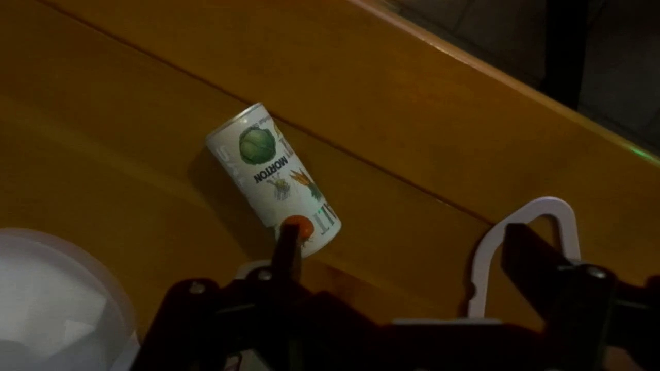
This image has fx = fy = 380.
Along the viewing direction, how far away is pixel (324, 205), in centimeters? about 22.6 cm
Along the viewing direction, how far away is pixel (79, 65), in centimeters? about 24.4 cm
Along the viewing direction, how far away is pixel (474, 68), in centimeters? about 22.9 cm
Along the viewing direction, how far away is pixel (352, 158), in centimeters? about 25.0 cm
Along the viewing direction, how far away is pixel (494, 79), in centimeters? about 23.0 cm
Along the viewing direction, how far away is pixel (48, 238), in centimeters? about 27.9 cm
